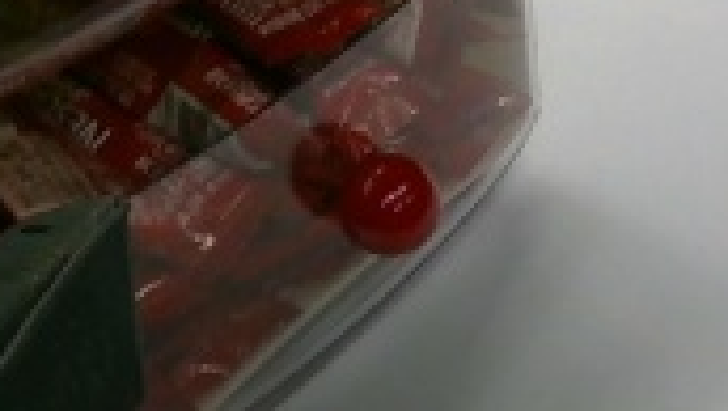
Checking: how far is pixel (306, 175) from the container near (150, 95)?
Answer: 1.4 inches
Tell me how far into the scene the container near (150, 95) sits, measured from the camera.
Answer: 6.8 inches
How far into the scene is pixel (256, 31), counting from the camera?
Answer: 6.4 inches
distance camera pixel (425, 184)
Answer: 5.9 inches
